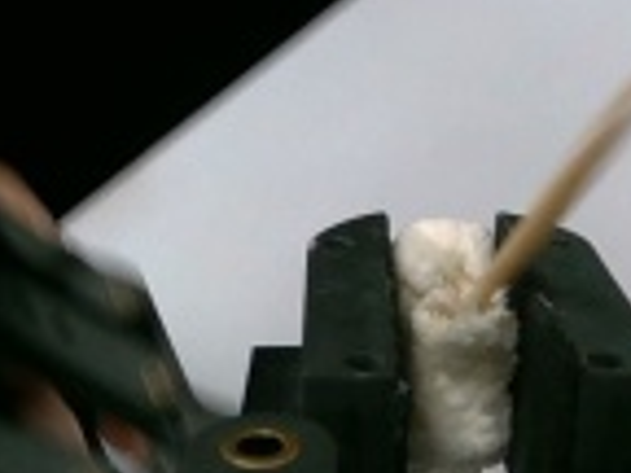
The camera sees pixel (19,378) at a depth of 20 centimetres.
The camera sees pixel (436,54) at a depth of 39 centimetres.
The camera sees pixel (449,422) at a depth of 9 centimetres.
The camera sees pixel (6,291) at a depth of 19 centimetres.
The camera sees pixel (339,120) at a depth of 40 centimetres.
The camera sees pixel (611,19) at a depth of 33 centimetres.
